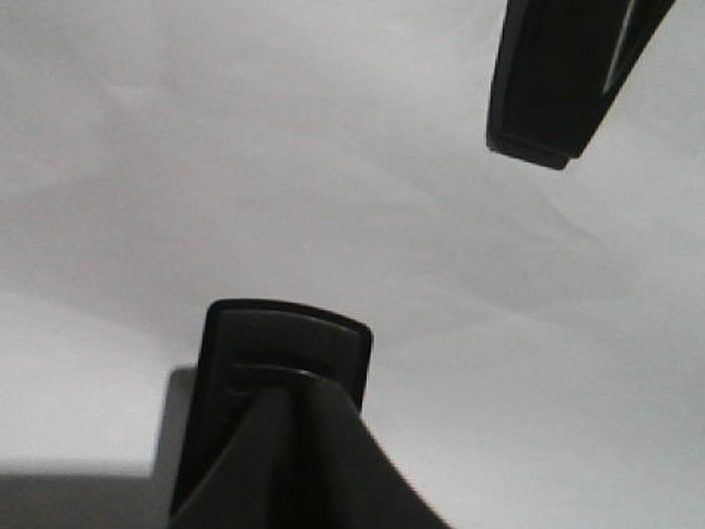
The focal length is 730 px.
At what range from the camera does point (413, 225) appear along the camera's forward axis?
0.782 ft

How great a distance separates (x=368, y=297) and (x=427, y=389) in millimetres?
33

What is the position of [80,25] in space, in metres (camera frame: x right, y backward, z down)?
(-0.080, -0.208, -0.070)

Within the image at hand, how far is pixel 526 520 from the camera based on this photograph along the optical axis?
0.21 meters

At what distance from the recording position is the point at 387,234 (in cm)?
23.6

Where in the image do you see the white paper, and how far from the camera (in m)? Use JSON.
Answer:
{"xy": [138, 152], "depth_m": 0.210}

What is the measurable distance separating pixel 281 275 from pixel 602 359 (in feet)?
0.34

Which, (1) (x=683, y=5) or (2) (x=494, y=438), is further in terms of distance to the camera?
(1) (x=683, y=5)

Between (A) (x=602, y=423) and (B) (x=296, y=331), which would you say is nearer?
(B) (x=296, y=331)

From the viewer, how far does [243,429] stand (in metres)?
0.10

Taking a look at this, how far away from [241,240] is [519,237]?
9.0cm

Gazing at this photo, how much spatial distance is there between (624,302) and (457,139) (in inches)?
2.94

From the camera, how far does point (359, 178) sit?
240mm

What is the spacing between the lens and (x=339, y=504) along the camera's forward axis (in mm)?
82

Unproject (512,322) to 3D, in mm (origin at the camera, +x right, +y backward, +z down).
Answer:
(49, -233, 18)

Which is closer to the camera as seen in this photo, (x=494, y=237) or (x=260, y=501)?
(x=260, y=501)

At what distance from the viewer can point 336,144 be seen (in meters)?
0.24

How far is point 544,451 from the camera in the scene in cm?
22.1
